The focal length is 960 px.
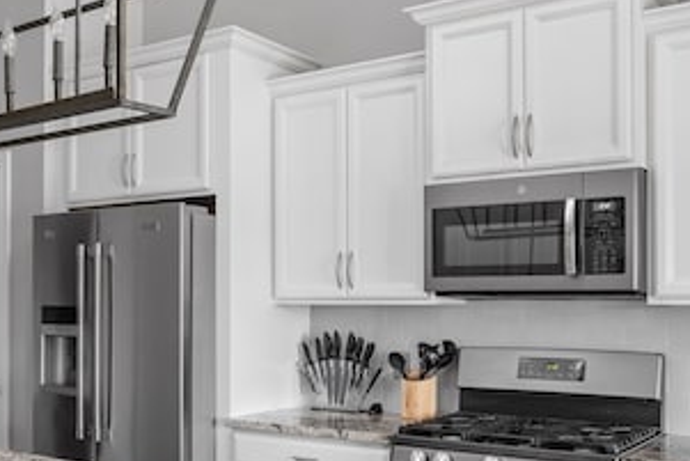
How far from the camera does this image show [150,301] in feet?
11.9

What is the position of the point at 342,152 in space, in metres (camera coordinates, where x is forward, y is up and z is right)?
(3.76, 0.29, -0.02)

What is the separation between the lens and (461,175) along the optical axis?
3396 mm

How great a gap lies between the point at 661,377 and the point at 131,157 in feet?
7.12

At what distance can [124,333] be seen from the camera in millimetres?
3673

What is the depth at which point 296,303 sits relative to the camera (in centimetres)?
390

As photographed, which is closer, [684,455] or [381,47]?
[684,455]

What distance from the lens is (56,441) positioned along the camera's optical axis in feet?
12.6

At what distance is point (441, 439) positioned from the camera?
3.14 meters

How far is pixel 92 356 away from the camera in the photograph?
3724mm

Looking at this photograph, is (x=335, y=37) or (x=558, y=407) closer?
(x=558, y=407)

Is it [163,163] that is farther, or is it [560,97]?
[163,163]

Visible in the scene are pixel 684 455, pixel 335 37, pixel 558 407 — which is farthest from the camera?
pixel 335 37

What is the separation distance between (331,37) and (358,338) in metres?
1.30

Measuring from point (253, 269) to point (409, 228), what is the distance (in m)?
0.64

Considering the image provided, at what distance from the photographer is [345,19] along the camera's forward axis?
4.23 meters

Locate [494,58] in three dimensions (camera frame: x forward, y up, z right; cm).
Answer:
(338, 56, 48)

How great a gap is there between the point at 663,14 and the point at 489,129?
1.99 ft

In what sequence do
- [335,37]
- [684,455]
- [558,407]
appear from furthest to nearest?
[335,37], [558,407], [684,455]

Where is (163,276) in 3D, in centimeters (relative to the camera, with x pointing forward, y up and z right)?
(359, -17, -68)

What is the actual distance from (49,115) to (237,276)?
5.94ft

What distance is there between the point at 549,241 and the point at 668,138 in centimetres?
46

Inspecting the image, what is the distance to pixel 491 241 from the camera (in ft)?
11.0
